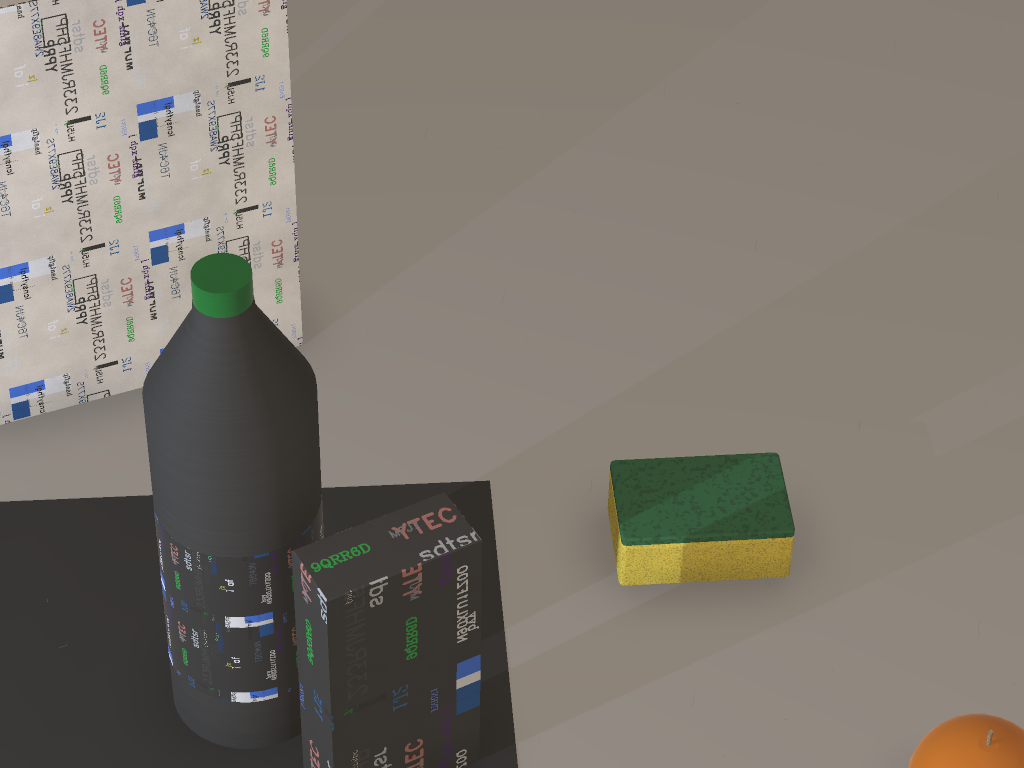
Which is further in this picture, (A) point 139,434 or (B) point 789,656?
(A) point 139,434

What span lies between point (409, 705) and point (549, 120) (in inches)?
23.43

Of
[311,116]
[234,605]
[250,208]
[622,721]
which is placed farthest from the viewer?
[311,116]

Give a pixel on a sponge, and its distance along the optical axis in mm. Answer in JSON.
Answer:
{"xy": [700, 518], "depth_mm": 1631}

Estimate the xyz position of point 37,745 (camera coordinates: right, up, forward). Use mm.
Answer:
(-261, -199, 1554)

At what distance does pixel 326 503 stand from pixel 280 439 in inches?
11.49

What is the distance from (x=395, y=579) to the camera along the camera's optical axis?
4.638ft

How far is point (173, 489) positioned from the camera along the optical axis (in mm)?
1427

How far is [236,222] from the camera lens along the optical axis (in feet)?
5.579

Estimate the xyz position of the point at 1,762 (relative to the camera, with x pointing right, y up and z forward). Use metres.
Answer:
(-0.279, -0.207, 1.545)

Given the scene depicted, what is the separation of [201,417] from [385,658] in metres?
0.164

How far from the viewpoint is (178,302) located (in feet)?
5.659

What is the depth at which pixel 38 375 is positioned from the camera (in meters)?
1.719

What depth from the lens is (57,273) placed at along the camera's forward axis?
167.2 cm

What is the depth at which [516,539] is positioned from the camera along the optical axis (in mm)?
1673

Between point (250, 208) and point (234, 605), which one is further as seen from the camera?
point (250, 208)

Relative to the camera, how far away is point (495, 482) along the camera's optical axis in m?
1.706

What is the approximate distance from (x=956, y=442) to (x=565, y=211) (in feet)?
1.051
